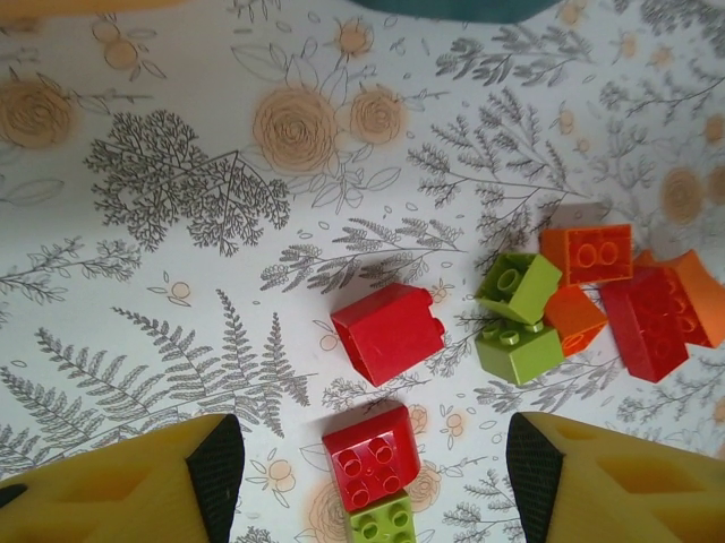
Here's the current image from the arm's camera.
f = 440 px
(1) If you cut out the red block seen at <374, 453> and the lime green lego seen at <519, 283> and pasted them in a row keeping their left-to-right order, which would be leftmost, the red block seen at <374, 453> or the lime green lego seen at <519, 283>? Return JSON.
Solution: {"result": "the red block"}
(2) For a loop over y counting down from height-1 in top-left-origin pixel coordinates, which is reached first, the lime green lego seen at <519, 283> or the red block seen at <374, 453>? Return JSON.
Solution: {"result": "the red block"}
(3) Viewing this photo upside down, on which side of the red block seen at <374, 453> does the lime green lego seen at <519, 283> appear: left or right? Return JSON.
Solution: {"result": "left"}
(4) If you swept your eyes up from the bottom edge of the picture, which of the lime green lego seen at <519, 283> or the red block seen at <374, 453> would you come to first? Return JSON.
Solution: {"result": "the red block"}
